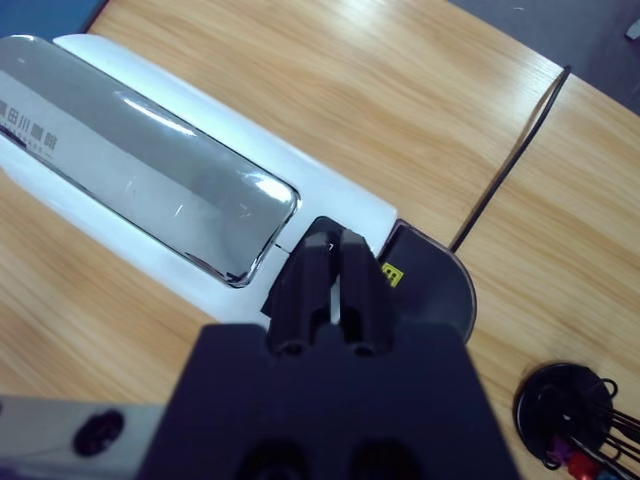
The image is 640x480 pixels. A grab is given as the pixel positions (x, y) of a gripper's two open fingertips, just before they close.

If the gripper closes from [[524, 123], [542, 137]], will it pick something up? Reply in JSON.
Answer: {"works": true}

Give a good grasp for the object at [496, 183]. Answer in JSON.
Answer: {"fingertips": [[508, 144], [529, 158]]}

